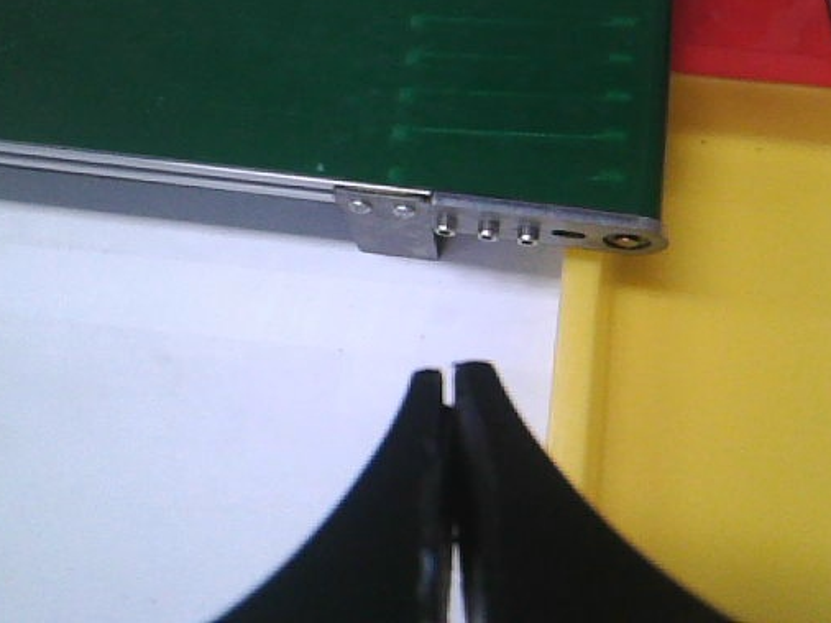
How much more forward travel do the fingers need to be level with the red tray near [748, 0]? To be level with the red tray near [748, 0], the gripper must still advance 28.3cm.
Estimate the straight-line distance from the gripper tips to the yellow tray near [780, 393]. From the fingertips, the distance to the yellow tray near [780, 393] comes to 23.3cm.
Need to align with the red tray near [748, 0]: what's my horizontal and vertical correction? The lateral and vertical move bringing the gripper in line with the red tray near [748, 0] is 13.2cm to the right and 3.0cm up.
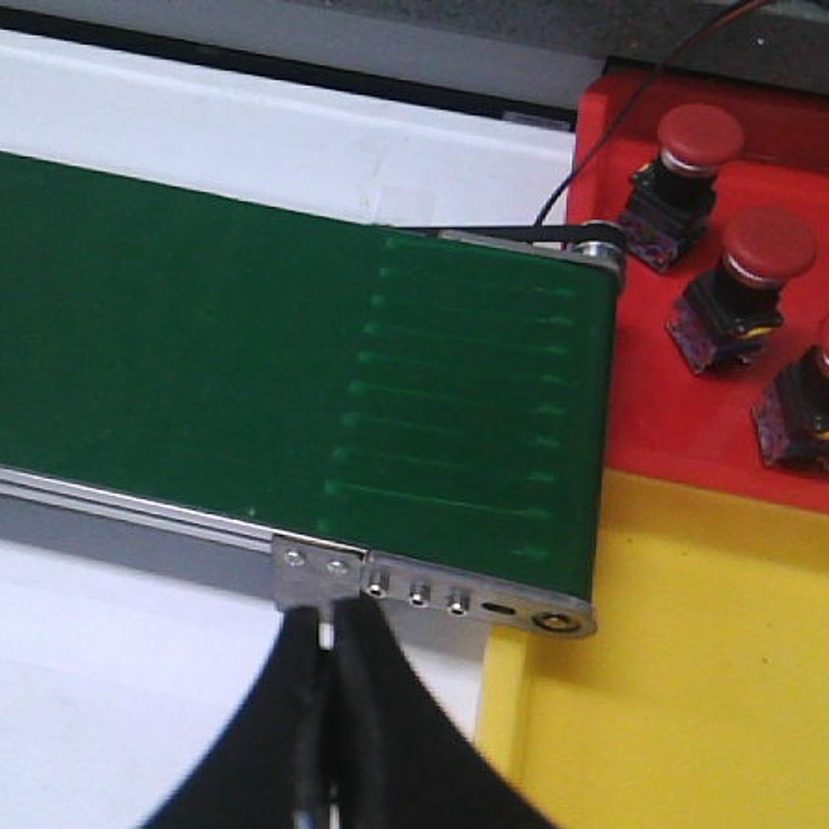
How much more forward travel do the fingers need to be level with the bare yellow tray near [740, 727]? To be level with the bare yellow tray near [740, 727], the gripper must still advance 19.2cm.
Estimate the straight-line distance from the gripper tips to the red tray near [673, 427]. From the fingertips, the distance to the red tray near [673, 427] comes to 34.7cm.
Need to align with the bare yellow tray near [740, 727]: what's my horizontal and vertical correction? The lateral and vertical move bringing the gripper in line with the bare yellow tray near [740, 727] is 15.4cm to the right and 16.0cm down.
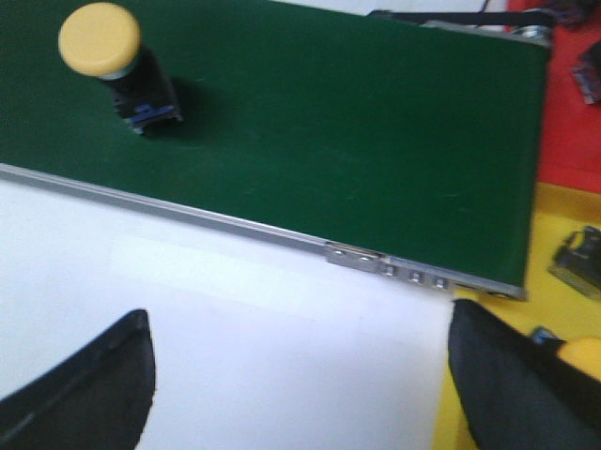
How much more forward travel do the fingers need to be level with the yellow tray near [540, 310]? To be level with the yellow tray near [540, 310], the gripper must still advance 17.5cm.
